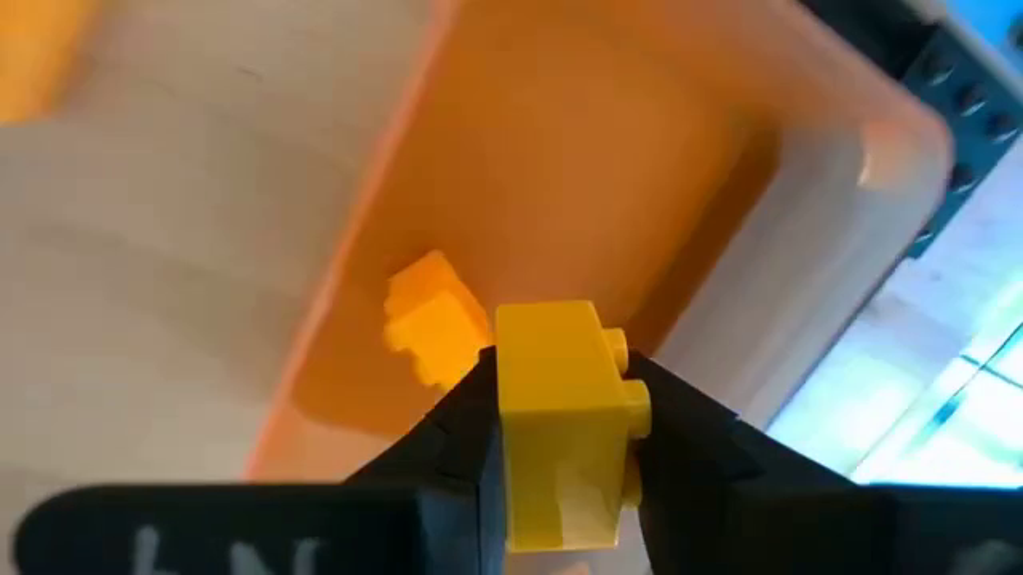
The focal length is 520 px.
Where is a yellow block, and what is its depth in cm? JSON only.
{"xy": [438, 328], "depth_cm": 16.0}
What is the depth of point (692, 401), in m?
0.077
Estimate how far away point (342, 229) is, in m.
0.169
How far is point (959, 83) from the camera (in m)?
0.164
